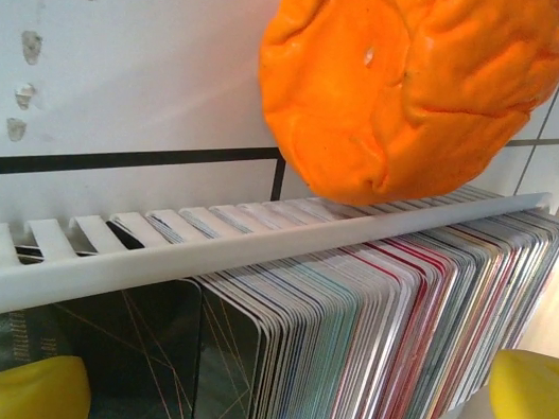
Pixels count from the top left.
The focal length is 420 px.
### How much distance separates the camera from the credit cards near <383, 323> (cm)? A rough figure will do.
About 10 centimetres

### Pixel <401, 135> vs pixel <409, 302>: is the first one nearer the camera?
Yep

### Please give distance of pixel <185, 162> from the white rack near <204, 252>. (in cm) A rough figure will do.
About 4 centimetres

